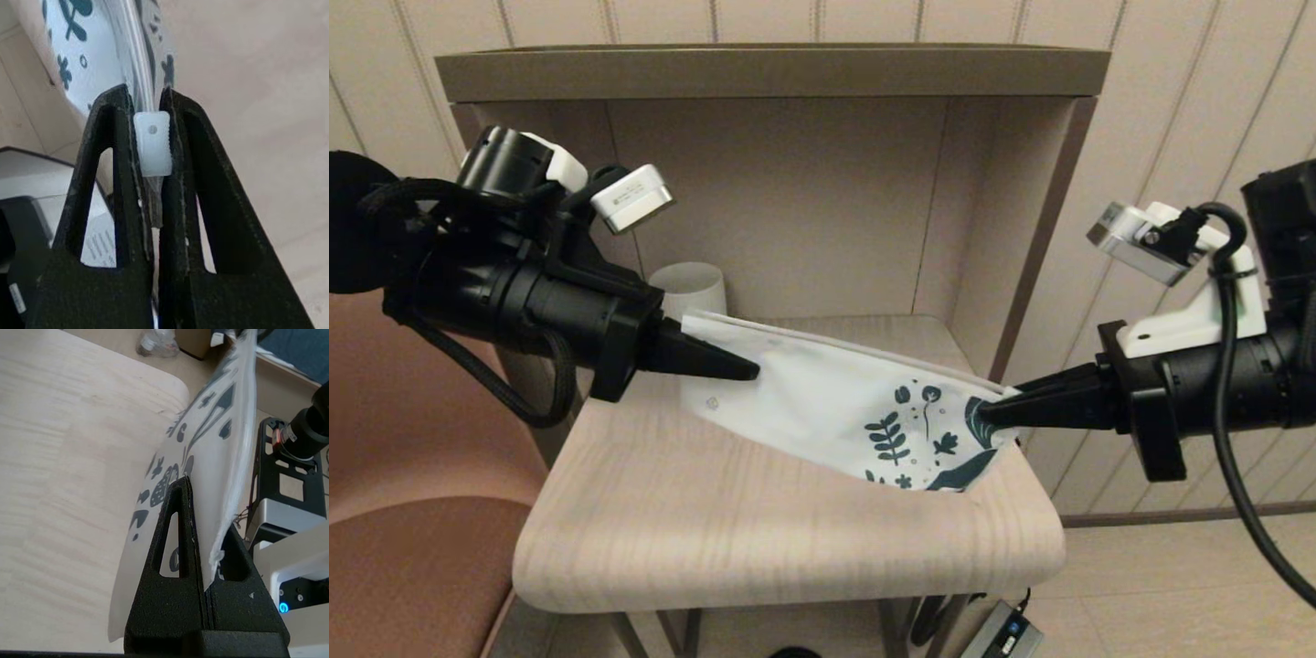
How much deeper does the spot at pixel (x=6, y=84) sit in the image than the spot at pixel (x=290, y=49) (cm)? -> ~89.6 centimeters
Please identify which of the spot at pixel (x=223, y=98) and the spot at pixel (x=21, y=157) is nearest the camera. -> the spot at pixel (x=223, y=98)
distance from camera to the spot at pixel (x=2, y=70) (cm)? -> ~117.7 centimeters
I need to know: is the spot at pixel (x=62, y=131) nearer the camera than the spot at pixel (x=326, y=250) is? -> nope
distance the spot at pixel (x=21, y=157) and the spot at pixel (x=326, y=250)
In cm, please. -> ~66.9 centimeters
